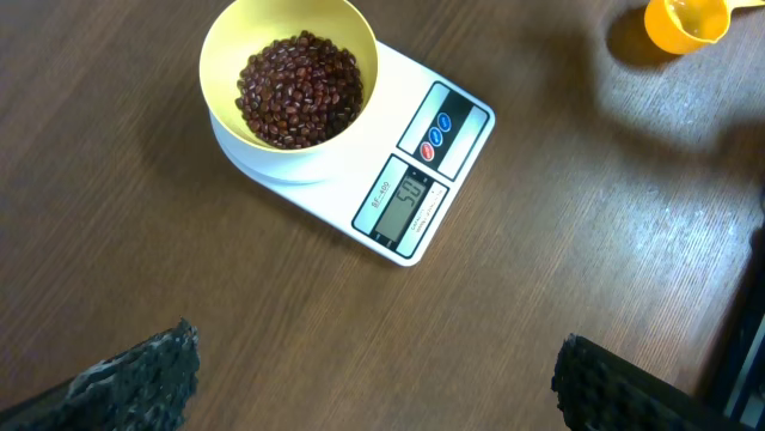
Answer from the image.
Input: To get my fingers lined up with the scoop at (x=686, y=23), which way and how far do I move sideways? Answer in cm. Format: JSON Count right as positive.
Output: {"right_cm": 27.8}
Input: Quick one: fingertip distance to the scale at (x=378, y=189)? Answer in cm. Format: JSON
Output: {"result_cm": 22.2}
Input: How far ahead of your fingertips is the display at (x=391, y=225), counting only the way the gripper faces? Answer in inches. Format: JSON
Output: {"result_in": 8.0}
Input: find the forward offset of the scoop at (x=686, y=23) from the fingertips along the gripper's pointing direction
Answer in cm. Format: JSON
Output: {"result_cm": 32.3}
